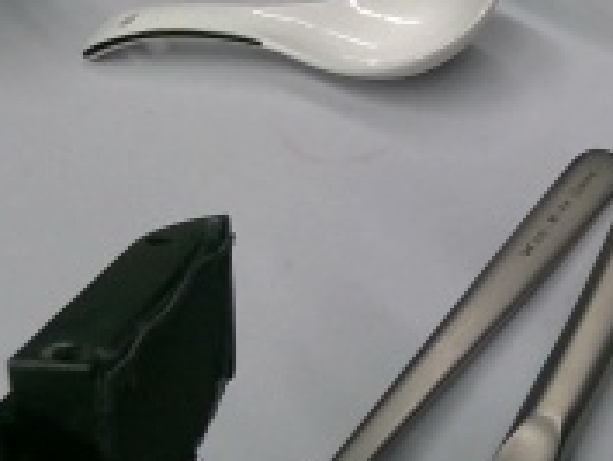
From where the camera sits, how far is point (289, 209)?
0.190 meters

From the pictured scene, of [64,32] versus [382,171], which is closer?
[382,171]

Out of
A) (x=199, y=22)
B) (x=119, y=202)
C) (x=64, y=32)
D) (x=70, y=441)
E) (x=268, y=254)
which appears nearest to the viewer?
(x=70, y=441)

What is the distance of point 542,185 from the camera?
0.570ft

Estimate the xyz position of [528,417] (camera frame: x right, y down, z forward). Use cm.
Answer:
(4.1, 3.5, 13.7)

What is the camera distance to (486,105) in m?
0.195

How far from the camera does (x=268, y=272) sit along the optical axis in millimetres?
180

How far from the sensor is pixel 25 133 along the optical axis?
0.239 m

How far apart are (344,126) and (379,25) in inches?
1.36

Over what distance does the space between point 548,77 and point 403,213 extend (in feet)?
0.189

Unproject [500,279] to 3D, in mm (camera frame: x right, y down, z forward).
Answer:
(42, 10, 159)

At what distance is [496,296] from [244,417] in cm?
5.8

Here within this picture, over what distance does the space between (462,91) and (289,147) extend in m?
0.049

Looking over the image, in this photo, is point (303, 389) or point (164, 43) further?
point (164, 43)

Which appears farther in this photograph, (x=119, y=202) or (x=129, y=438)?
(x=119, y=202)

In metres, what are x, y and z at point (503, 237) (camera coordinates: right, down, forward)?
(0.045, 0.002, 0.168)

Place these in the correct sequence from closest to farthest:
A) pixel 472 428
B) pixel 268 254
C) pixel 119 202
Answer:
pixel 472 428, pixel 268 254, pixel 119 202

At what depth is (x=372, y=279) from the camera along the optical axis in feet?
0.560

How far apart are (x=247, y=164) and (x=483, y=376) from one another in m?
0.089

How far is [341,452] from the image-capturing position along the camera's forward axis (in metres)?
0.147

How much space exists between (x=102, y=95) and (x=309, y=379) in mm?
126

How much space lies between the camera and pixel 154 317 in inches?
2.93

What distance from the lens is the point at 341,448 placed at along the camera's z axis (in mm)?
148
